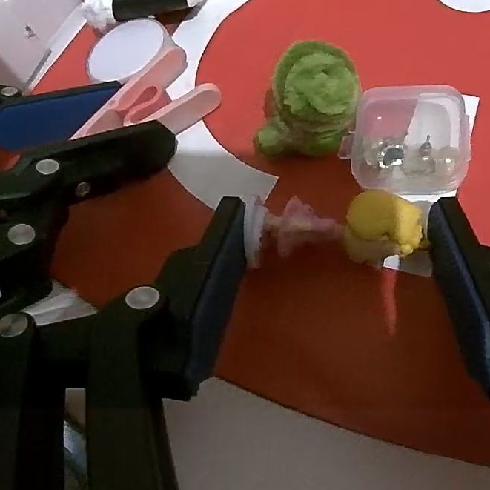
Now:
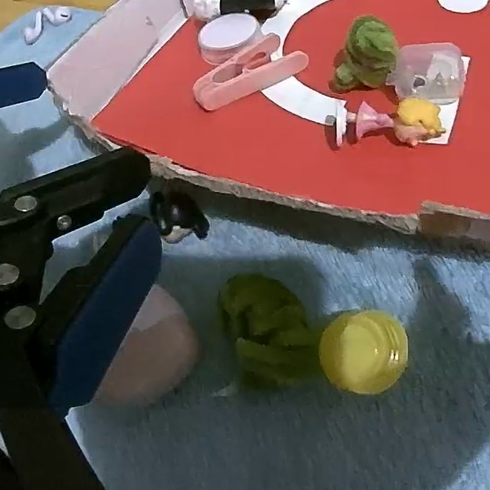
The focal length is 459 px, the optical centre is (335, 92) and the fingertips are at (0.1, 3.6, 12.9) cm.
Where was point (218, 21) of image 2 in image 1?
[115, 32]
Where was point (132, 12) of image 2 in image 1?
[3, 23]
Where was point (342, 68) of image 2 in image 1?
[267, 127]
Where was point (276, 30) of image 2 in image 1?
[189, 43]
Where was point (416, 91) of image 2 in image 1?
[387, 172]
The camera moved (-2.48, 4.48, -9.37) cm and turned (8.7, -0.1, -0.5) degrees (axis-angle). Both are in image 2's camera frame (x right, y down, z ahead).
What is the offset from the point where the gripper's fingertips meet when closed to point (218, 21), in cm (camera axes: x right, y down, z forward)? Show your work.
In image 1: (115, 32)
Lens distortion: too large to triangulate
Depth by eye ~ 28.1 cm
Right of the camera ~ -7.4 cm
Down from the camera ~ -4.5 cm
From the fingertips = (right, down, depth) - fingertips = (-7.4, -4.5, 28.1) - (0.1, 3.6, 12.9) = (-7.5, -8.1, 15.2) cm
Between the fingers? no
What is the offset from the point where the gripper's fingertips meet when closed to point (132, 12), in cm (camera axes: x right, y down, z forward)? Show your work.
In image 1: (3, 23)
Lens distortion: too large to triangulate
Depth by eye ~ 26.7 cm
Right of the camera ~ -12.8 cm
Down from the camera ~ -5.1 cm
From the fingertips = (right, down, depth) - fingertips = (-12.8, -5.1, 26.7) - (0.1, 3.6, 12.9) = (-12.9, -8.7, 13.8) cm
Between the fingers? no
